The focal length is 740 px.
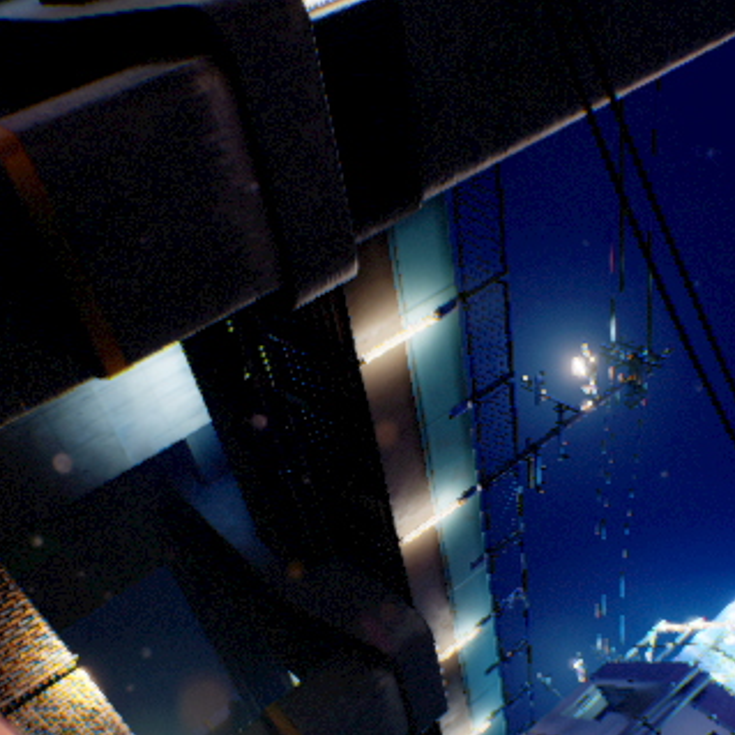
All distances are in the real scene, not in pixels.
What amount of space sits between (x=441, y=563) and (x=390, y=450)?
14.4ft

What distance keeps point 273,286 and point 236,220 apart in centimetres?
125

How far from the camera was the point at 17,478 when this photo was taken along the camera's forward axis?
1992cm

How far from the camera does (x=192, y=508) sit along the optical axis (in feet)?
76.9

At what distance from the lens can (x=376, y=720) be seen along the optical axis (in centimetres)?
1781

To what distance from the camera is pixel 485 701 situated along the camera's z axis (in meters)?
22.6

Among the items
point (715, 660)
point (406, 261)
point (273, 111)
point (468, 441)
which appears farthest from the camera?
point (715, 660)

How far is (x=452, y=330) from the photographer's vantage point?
51.7 feet

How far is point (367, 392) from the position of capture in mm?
14855

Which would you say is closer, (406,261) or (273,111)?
(273,111)

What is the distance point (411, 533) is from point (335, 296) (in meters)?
6.01

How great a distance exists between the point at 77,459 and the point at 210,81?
1384cm

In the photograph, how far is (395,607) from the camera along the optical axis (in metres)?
18.4

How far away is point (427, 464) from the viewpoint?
54.9 feet

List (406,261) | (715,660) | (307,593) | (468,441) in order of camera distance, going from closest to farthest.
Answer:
(406,261), (468,441), (307,593), (715,660)

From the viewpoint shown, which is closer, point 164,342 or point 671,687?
point 164,342

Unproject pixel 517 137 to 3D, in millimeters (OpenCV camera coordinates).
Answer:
(2590, -3849, 14147)

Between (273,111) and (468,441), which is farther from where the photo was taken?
(468,441)

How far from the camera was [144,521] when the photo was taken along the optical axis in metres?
25.5

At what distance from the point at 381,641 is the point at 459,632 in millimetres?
3495

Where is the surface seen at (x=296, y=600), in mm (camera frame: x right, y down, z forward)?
(-1954, 6392, 19198)

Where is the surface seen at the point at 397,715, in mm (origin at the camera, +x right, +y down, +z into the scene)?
(814, 9307, 18335)

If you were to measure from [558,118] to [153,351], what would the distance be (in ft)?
28.3
